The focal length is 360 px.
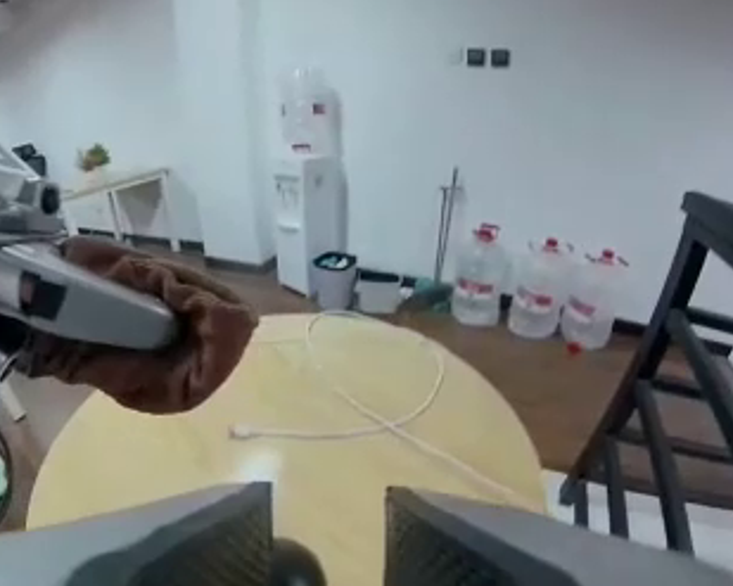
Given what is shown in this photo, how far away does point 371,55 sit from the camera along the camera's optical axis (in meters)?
1.877

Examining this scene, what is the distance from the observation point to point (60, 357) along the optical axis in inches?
6.20

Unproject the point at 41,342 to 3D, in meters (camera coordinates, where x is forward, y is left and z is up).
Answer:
(0.148, 0.176, -0.025)

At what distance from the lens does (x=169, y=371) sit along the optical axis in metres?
0.179

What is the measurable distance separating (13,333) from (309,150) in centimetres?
215.0

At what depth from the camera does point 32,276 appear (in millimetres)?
123

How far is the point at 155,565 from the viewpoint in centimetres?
5.3

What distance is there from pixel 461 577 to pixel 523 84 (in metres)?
2.188

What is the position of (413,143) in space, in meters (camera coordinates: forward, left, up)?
(2.021, -0.284, 0.863)

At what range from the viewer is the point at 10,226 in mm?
132

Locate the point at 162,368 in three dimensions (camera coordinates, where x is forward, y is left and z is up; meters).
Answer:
(0.178, 0.114, -0.042)

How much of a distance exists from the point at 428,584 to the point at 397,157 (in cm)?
219.0

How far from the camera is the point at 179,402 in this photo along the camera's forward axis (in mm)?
180

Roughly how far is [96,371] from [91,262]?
65 millimetres

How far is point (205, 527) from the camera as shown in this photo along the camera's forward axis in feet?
0.233

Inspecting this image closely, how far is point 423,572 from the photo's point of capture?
0.085 meters
